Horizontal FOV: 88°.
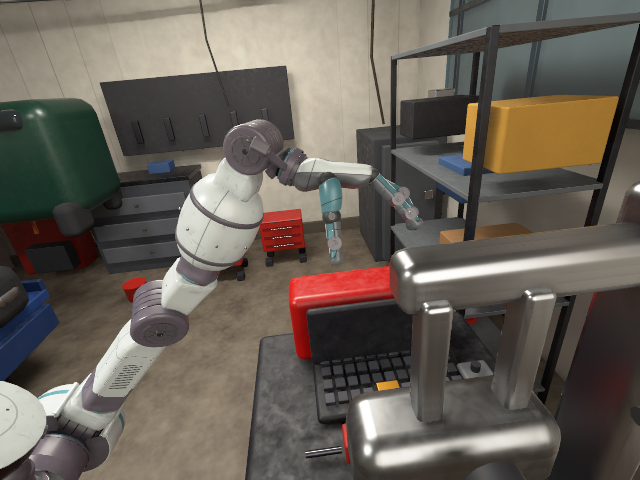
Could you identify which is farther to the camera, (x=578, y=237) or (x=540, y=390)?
(x=540, y=390)

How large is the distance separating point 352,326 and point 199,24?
438.1 centimetres

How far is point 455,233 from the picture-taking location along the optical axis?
210.8cm

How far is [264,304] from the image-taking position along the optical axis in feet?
12.054

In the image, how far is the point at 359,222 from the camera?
533.0 centimetres

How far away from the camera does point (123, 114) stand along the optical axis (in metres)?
4.224

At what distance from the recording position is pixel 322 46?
430.8 centimetres

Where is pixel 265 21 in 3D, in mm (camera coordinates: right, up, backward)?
(-681, 2729, -4139)

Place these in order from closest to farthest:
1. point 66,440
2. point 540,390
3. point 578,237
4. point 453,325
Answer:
point 578,237
point 66,440
point 453,325
point 540,390

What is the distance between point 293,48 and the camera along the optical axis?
4.288 metres

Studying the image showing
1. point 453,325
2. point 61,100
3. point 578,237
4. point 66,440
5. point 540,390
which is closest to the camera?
point 578,237

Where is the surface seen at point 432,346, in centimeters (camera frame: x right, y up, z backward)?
(18.4, -17.5, -54.3)

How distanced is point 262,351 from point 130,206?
3.525 metres

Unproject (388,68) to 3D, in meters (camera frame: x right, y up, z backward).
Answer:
(0.927, 2.322, -4.486)

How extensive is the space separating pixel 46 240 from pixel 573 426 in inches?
232.01

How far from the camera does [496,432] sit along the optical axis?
1.965ft

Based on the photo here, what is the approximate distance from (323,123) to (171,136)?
2.044 meters

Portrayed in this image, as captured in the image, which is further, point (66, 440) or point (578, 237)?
point (66, 440)

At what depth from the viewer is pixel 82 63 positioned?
163.41 inches

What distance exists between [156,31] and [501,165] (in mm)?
4455

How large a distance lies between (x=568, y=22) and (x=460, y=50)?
36.34 inches

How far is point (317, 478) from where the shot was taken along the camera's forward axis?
1052mm

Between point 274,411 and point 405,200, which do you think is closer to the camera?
point 405,200
